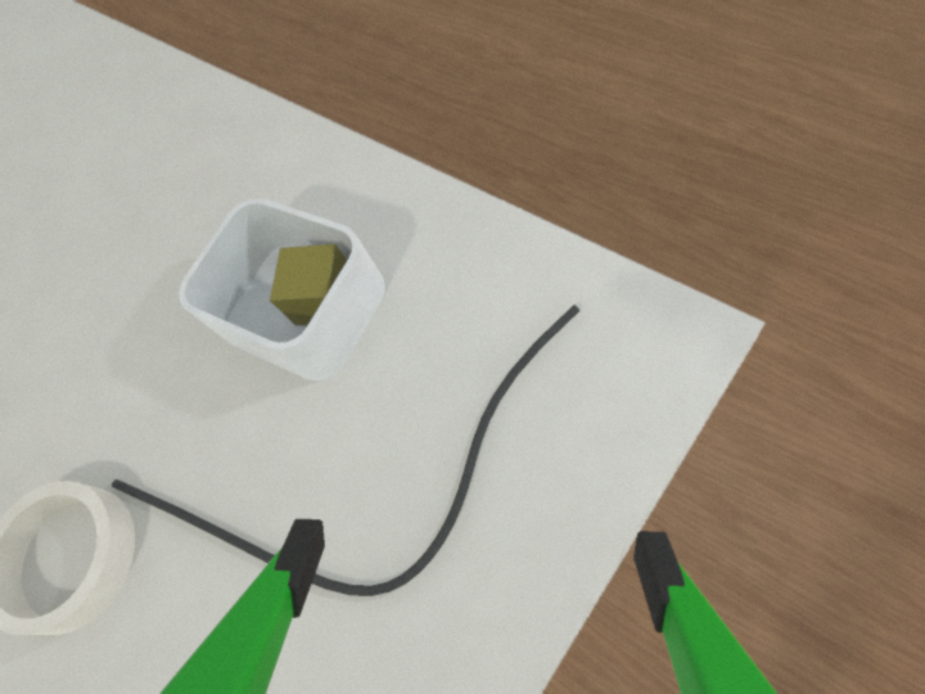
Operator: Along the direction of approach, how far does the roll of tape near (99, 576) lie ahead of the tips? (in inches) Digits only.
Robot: 6.1
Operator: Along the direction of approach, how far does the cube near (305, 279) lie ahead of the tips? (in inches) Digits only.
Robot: 10.4
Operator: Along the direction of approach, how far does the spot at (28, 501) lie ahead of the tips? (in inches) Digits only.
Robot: 7.7
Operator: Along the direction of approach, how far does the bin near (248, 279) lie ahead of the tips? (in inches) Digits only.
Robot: 12.5
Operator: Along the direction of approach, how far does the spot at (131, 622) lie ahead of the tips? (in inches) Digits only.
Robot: 5.9
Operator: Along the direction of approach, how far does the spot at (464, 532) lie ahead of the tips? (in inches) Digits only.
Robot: 6.5
